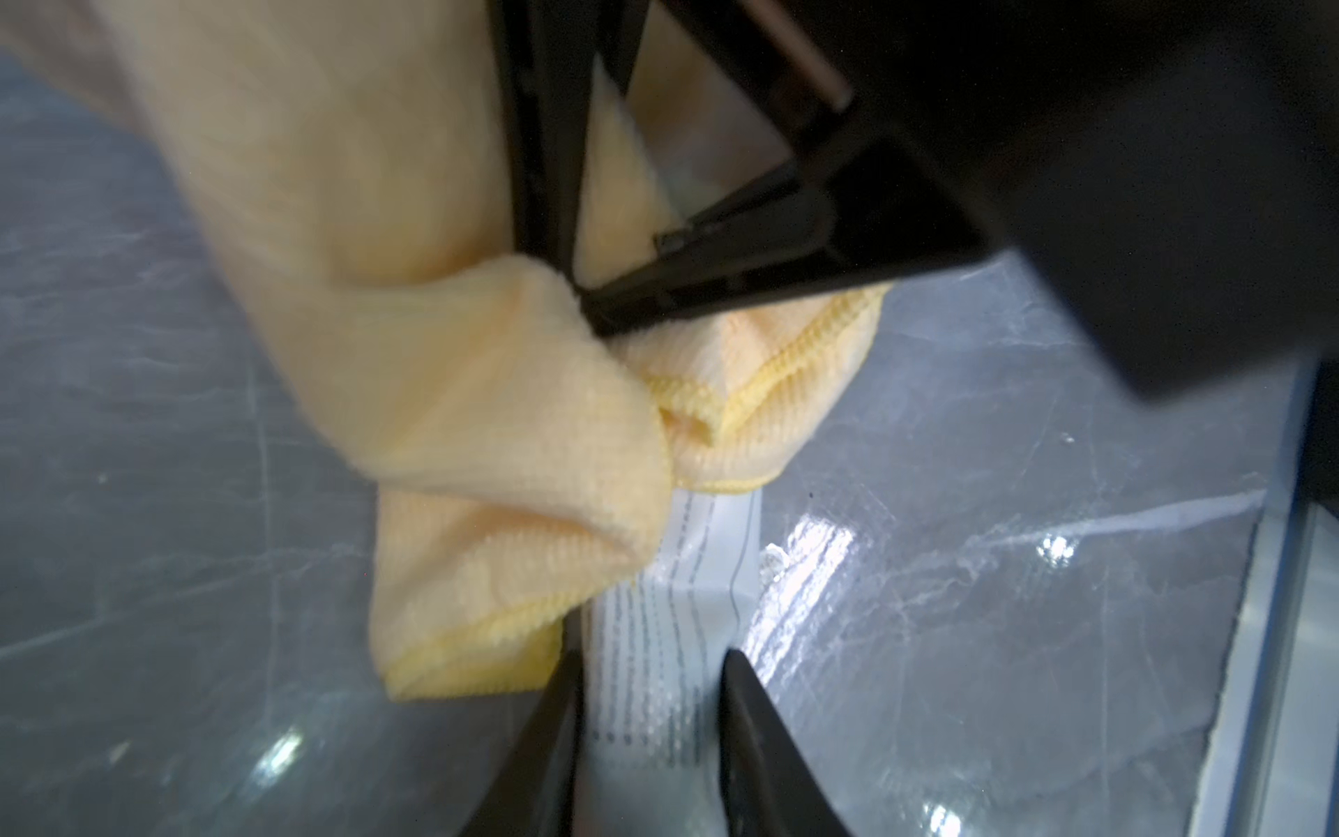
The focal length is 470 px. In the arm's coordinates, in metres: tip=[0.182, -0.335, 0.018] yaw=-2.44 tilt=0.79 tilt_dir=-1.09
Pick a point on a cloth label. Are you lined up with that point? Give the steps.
Cloth label: pixel (681, 552)
Spot straight below the gripper: (656, 676)
Error right in the picture ~ 0.002 m
Error up in the picture ~ 0.022 m
Picture right, in the arm's axes = (cos(yaw), sin(yaw)) = (cos(-2.44), sin(-2.44)) = (-0.764, -0.645)
Picture up, in the arm's axes = (-sin(yaw), cos(yaw)) = (0.645, -0.764)
Move = error right * picture right + error up * picture up = 0.002 * (-0.764, -0.645) + 0.022 * (0.645, -0.764) = (0.013, -0.018) m
Goal = tip + move = (0.182, -0.335) + (0.013, -0.018) = (0.195, -0.353) m
Distance to move = sqrt(0.013**2 + (-0.018)**2) = 0.022 m
Lined up (within 0.02 m)? 0.022 >= 0.02, so no
